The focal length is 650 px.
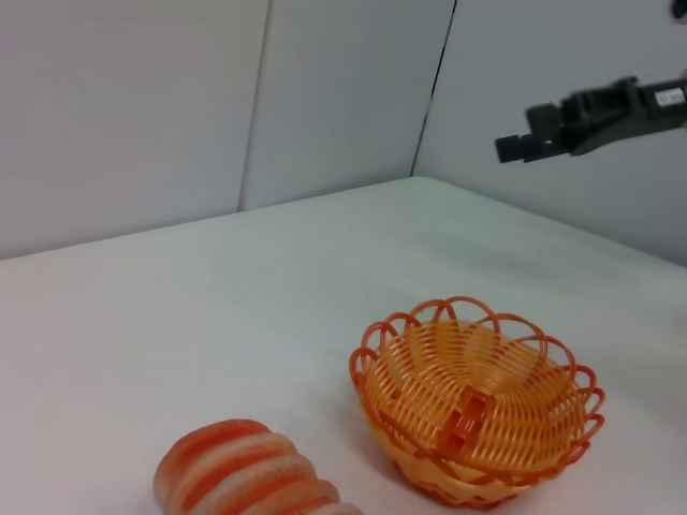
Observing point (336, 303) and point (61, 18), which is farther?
point (336, 303)

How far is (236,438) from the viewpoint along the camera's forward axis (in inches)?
10.41

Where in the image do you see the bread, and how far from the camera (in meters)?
(242, 472), 0.243 meters

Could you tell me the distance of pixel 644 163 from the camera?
0.776m

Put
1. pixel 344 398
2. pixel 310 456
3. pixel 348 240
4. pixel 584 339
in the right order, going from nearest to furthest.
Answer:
pixel 310 456, pixel 344 398, pixel 584 339, pixel 348 240

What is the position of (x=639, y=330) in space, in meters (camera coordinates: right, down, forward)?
(0.261, 0.061, 0.568)

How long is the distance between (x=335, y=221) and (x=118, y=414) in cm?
37.9

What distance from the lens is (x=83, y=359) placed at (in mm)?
365

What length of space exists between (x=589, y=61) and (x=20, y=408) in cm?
70.8

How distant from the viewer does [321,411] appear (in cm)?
36.5

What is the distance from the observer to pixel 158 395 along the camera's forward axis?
0.349 m

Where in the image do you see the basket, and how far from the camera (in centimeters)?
[505, 376], 40.1 centimeters

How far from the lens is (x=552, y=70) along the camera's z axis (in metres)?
0.798

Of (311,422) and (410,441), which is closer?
(410,441)

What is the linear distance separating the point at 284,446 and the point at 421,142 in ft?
2.309

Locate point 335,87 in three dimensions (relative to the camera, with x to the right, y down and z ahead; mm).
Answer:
(-1, -181, 685)

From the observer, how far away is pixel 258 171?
63.4 cm

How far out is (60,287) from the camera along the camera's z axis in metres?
0.434

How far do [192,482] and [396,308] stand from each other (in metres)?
0.288
